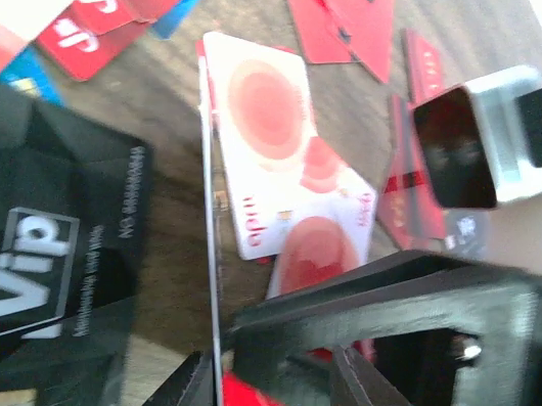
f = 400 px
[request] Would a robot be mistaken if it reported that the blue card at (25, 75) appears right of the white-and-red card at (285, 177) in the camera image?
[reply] yes
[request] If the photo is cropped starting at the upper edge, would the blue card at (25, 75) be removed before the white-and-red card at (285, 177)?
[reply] yes
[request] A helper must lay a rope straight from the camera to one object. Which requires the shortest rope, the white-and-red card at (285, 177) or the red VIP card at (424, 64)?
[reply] the white-and-red card
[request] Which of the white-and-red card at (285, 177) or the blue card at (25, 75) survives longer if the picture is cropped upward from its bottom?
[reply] the blue card
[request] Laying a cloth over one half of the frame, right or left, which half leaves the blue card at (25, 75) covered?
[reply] left
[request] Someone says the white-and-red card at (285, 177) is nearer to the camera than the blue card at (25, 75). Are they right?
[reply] no
